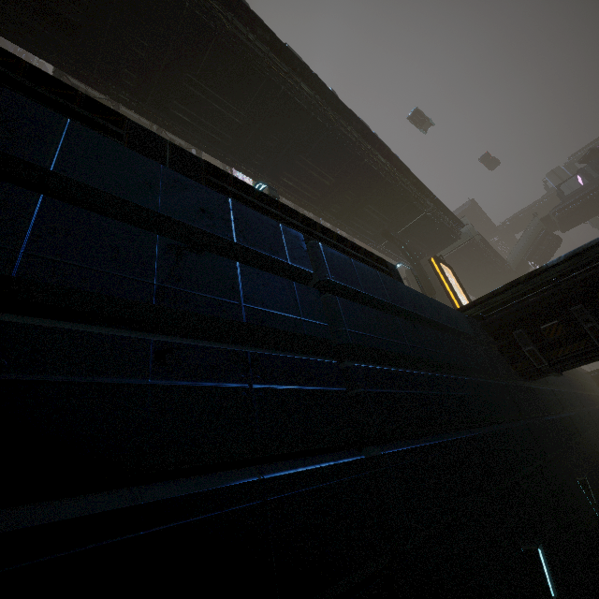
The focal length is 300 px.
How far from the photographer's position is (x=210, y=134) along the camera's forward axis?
543 inches

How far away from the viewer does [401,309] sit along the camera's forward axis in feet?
17.3

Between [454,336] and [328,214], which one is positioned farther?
[328,214]

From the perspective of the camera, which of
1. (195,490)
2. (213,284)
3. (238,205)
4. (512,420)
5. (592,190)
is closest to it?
(195,490)

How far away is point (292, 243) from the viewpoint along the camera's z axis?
3863 millimetres

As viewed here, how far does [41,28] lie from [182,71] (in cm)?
435

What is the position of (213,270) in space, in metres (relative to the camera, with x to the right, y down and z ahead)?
(-0.77, -0.26, 2.68)

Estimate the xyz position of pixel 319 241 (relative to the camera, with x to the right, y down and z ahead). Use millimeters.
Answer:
(401, -1166, 5969)

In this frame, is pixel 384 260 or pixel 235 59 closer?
pixel 384 260

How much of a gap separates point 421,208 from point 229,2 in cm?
1553

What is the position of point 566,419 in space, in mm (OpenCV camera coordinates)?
(8915, 4012, 9992)

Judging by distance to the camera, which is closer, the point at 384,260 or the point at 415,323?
the point at 415,323

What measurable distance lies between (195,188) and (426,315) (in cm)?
478

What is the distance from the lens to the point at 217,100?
1270 centimetres

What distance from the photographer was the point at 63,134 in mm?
2355

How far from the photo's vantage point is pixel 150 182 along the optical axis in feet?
8.92

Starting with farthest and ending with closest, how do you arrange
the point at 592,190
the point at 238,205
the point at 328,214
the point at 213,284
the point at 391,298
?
the point at 592,190 → the point at 328,214 → the point at 391,298 → the point at 238,205 → the point at 213,284

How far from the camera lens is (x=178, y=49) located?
11.0m

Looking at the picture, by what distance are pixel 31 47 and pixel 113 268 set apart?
1496cm

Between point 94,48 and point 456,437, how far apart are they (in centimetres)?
1565

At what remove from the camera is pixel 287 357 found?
9.02ft

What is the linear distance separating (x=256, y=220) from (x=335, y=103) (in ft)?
46.1

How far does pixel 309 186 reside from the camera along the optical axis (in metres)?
17.4
